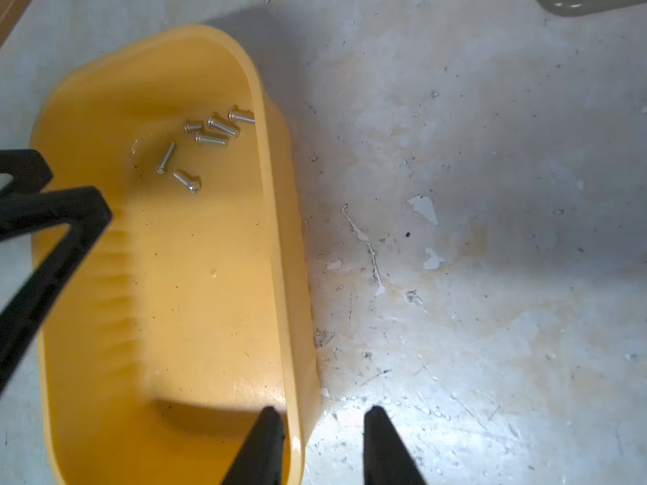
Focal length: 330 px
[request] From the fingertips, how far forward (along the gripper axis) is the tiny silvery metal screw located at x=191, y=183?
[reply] 170 mm
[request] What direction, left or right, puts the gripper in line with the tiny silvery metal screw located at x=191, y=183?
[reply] left
